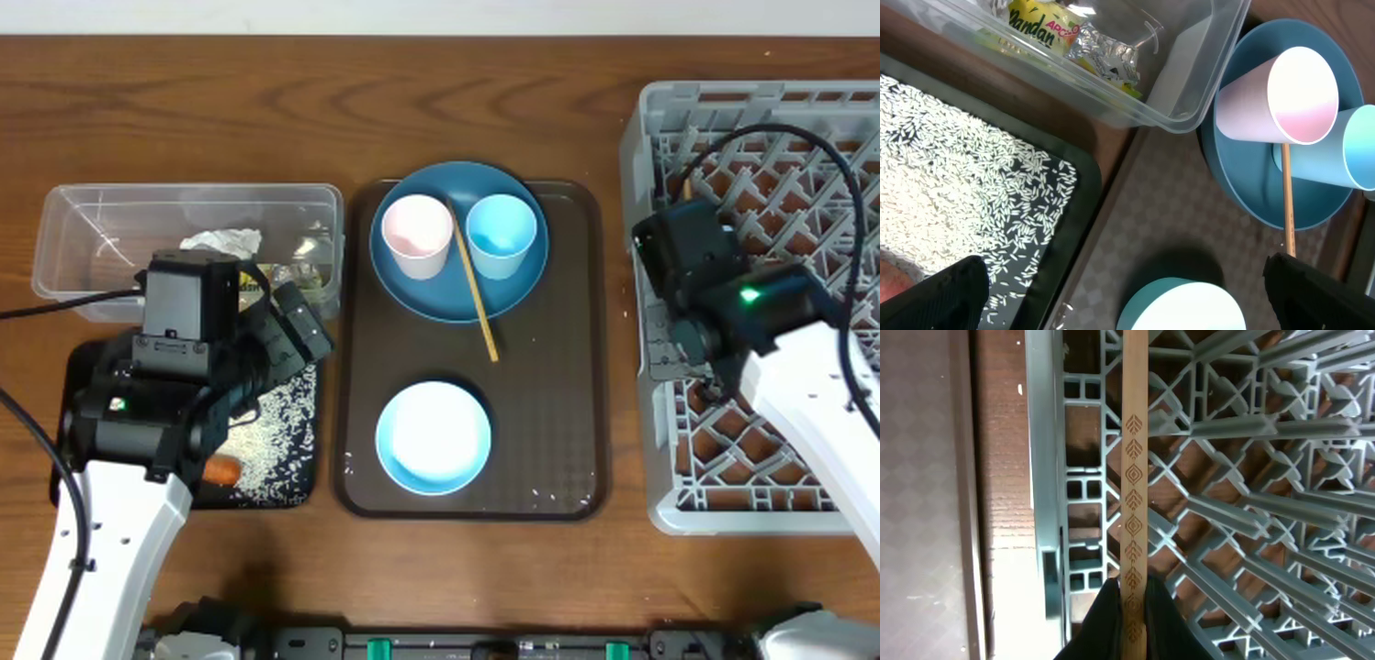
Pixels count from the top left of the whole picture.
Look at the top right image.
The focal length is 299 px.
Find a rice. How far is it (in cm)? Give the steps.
Pixel: (921, 165)
Endpoints: (889, 253), (958, 109)
Size in the image = √((958 − 889)² + (253 − 109)²) = 160 px
Real size ≈ 11.2 cm
Depth = focal length × real size ÷ size in the image = 299 × 11.2 ÷ 160 = 20.9 cm
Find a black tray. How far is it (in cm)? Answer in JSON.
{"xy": [1068, 220], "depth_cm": 25.2}
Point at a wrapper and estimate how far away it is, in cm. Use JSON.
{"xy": [1044, 32], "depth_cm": 23.4}
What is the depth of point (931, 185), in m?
0.21
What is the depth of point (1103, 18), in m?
0.26
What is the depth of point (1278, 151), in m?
0.32
